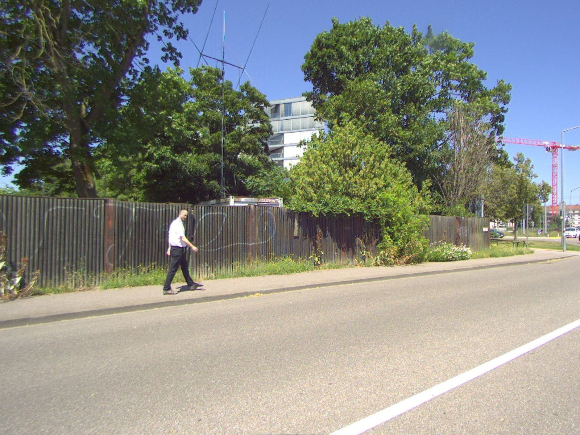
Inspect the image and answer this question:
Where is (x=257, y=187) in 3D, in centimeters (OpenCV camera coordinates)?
(-261, -233, 2874)

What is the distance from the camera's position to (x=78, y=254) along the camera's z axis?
841 centimetres

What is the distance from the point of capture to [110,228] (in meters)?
8.80

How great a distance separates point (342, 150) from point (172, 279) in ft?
37.0

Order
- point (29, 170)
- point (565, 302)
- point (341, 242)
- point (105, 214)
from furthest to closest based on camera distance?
point (29, 170) → point (341, 242) → point (105, 214) → point (565, 302)

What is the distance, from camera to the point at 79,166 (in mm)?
16365

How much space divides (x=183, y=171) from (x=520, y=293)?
2319 centimetres

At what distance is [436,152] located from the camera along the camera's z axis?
20831 millimetres

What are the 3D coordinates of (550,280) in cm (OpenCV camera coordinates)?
(744, 173, 1005)

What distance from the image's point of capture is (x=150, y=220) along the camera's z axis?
929 cm

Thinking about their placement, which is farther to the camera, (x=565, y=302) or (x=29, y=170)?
(x=29, y=170)

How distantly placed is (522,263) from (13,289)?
56.8 feet

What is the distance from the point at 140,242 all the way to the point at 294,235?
5.00m

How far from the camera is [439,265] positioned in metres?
13.0

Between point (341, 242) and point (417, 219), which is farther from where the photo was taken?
point (417, 219)

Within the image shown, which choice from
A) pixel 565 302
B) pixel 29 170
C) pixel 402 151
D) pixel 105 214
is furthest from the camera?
pixel 402 151

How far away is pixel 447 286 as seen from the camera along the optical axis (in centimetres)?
893

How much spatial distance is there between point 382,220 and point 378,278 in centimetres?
499

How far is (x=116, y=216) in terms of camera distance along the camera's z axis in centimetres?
887

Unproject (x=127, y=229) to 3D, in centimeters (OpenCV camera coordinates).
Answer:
(-406, 28, 896)

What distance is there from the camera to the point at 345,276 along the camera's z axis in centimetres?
1010

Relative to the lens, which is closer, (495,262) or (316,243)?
(316,243)

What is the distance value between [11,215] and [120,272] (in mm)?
2477
